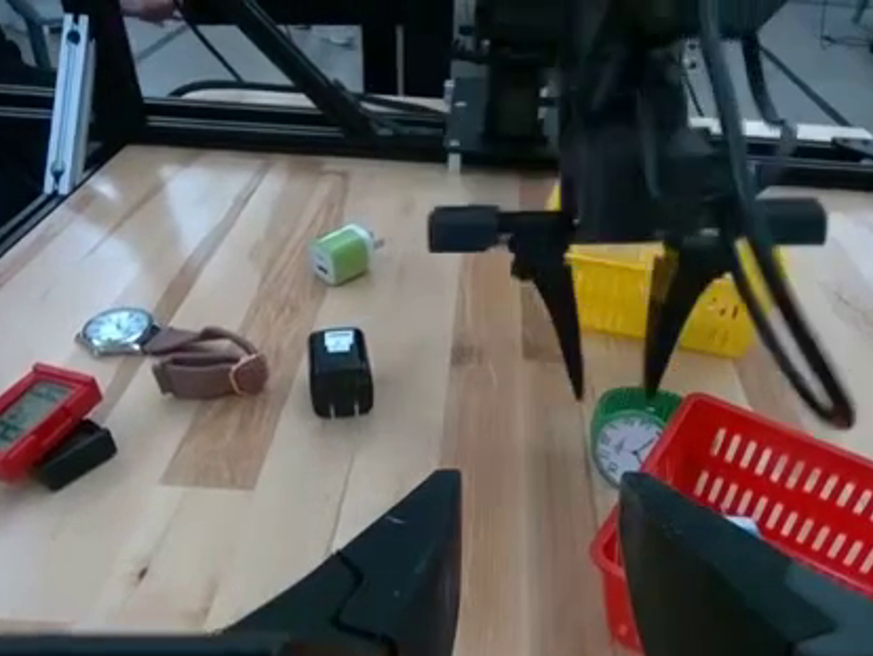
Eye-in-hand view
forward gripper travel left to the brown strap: 9.6 inches
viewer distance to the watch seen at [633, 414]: 13.5 inches
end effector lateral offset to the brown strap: left: 6.3 inches
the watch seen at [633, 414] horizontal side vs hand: right
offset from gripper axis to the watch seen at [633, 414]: right: 2.7 inches and down: 3.2 inches
